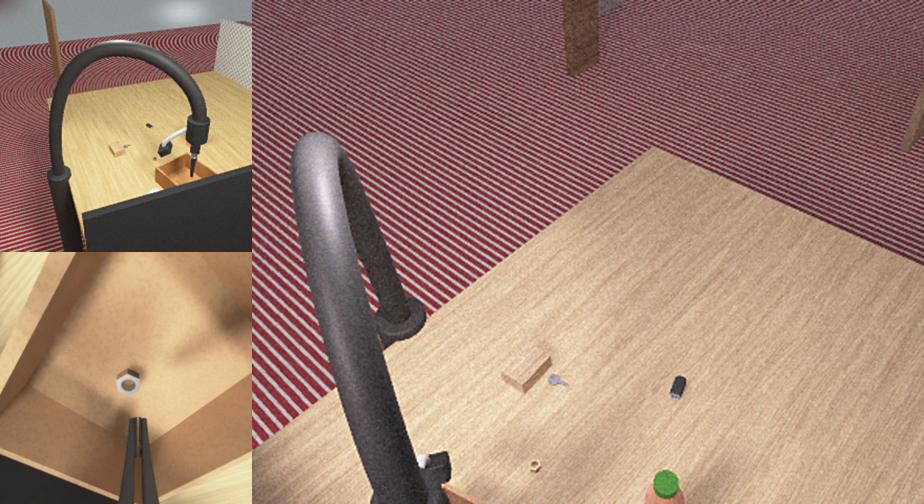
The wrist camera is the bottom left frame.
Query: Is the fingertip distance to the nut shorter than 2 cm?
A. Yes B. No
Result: B
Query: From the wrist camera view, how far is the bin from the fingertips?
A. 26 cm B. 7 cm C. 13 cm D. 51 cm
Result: B
